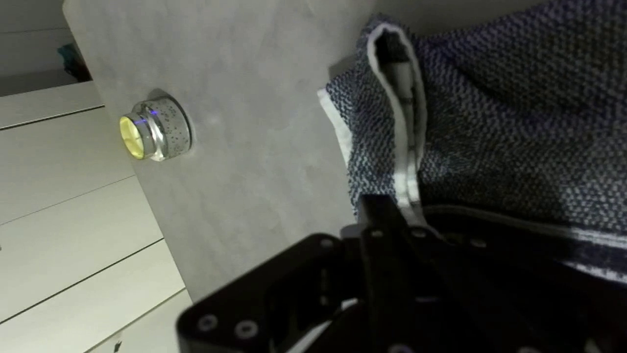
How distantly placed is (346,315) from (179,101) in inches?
17.22

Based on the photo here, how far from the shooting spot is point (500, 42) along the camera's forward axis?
17.6 cm

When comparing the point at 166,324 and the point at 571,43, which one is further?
the point at 166,324

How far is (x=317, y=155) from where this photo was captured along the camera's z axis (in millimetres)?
337

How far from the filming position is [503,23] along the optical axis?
0.176 m

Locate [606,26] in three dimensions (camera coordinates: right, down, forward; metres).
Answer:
(0.121, -0.063, 0.148)

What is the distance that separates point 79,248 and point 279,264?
185.8cm

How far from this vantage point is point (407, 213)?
214mm

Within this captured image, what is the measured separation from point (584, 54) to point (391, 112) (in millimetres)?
87

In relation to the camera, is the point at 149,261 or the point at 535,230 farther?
the point at 149,261

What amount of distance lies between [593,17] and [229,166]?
37.2cm

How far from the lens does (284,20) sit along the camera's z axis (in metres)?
0.305

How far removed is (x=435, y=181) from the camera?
0.230 meters

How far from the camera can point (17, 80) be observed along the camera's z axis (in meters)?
2.078

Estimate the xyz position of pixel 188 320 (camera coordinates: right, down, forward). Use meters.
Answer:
(-0.030, 0.034, 0.085)

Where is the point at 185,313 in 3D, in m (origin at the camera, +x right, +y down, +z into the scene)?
(-0.032, 0.033, 0.089)

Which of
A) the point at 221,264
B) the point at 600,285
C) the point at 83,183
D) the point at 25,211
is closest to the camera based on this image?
the point at 600,285

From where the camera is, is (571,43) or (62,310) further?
(62,310)

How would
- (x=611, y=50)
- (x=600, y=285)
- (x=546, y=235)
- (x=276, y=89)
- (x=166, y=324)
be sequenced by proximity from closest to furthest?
(x=600, y=285), (x=611, y=50), (x=546, y=235), (x=276, y=89), (x=166, y=324)

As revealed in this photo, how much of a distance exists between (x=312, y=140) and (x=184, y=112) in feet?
0.715

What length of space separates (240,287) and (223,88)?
1.087 feet

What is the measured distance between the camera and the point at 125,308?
5.658 ft

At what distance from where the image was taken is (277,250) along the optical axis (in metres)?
0.443
